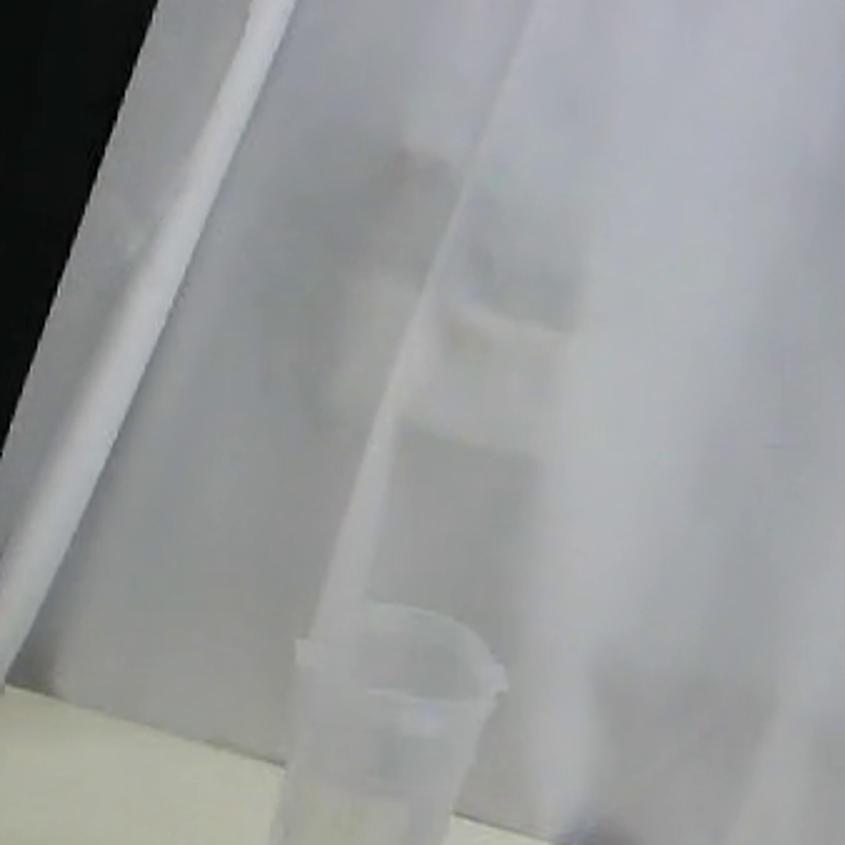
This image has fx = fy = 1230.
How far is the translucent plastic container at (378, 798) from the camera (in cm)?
49.9
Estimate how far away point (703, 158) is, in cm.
61.9
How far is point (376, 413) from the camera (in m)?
0.64
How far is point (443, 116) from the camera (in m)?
0.61
